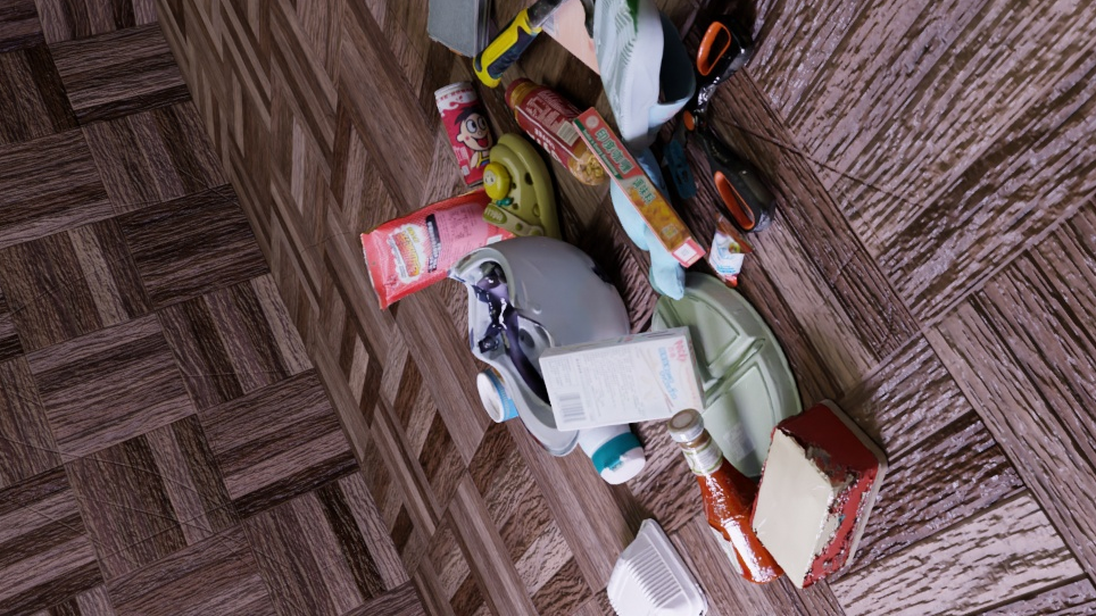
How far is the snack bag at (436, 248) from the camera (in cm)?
135.9
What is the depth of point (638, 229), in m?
1.016
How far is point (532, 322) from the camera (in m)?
1.133
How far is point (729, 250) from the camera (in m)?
0.935
